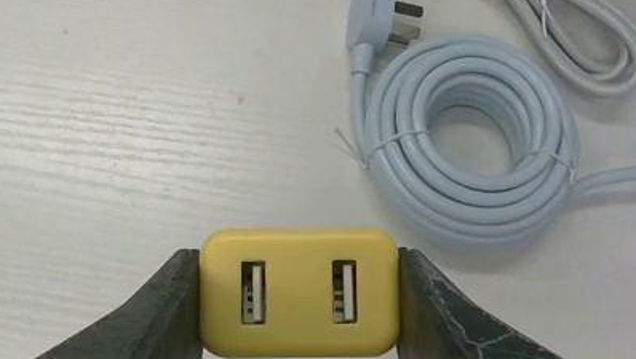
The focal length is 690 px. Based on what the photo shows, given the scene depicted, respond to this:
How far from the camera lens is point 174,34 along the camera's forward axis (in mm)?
357

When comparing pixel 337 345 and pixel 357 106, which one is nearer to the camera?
pixel 337 345

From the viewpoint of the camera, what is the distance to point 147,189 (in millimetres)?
335

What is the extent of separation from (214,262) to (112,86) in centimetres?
23.3

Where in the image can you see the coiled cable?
(465, 134)

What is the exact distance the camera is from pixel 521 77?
34.0cm

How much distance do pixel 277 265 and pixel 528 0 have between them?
29.2 centimetres

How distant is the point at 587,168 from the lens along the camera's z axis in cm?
38.0

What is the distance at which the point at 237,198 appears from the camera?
341 millimetres

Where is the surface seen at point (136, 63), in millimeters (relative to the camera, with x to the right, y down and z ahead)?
(-92, -59, 350)

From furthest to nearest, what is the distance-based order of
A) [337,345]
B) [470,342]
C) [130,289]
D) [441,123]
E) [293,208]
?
[441,123] → [293,208] → [130,289] → [337,345] → [470,342]

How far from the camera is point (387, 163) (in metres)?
0.323

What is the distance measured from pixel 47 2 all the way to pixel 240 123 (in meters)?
0.117

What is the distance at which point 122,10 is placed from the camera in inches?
14.00

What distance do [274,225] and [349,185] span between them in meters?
0.044

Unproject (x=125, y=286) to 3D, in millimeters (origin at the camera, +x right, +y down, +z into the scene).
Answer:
(-90, 50, 322)

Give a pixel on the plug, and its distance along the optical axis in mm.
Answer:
(301, 294), 136 mm

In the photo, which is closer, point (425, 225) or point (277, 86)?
point (425, 225)

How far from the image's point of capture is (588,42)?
0.394 m
